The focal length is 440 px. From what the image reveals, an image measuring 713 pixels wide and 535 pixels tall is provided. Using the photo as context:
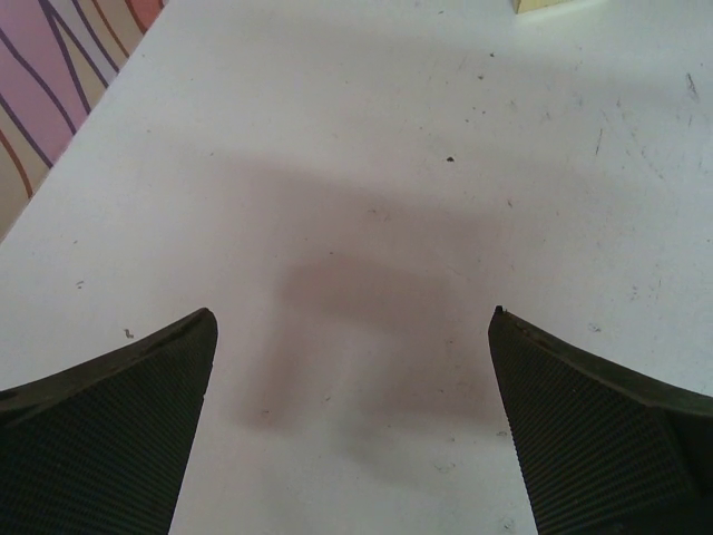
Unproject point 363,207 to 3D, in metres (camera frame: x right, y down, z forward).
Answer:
(0.003, -0.028, 0.211)

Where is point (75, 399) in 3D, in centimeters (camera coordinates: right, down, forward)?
(-5.0, 2.4, 7.7)

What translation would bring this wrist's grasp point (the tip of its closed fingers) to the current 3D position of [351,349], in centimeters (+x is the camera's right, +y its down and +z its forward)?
(-0.1, 1.7, 3.8)

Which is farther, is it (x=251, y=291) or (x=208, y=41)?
(x=208, y=41)

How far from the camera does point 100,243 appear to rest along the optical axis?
0.728 ft

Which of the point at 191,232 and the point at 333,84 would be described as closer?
the point at 191,232

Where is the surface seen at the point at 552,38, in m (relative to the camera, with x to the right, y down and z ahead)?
(0.106, -0.124, 0.235)

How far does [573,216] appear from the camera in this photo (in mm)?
197

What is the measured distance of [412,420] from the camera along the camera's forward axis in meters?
0.174

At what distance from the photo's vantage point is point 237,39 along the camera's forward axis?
263 mm

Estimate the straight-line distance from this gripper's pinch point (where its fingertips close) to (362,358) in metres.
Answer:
0.042

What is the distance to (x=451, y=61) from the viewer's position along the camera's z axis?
0.237 meters

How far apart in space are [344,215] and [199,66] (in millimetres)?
137

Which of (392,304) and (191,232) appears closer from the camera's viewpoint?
(392,304)

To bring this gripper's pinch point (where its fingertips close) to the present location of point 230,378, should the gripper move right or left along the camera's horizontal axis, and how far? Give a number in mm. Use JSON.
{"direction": "left", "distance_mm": 53}

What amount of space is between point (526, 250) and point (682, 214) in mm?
71

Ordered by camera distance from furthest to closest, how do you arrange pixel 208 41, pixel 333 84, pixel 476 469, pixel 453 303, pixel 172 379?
1. pixel 208 41
2. pixel 333 84
3. pixel 453 303
4. pixel 476 469
5. pixel 172 379

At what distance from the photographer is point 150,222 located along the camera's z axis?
22.3 centimetres

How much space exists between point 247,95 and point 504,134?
0.463ft

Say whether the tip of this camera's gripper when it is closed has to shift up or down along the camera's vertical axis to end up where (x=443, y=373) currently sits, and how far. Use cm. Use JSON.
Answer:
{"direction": "down", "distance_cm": 2.6}

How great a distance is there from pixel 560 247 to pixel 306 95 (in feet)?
0.503

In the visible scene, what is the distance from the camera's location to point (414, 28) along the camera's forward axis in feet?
0.816

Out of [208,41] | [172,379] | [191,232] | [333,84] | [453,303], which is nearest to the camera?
[172,379]

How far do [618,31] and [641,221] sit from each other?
0.370 feet

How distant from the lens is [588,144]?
8.25 inches

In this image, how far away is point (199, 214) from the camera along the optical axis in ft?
0.724

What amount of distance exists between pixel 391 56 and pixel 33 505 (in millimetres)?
245
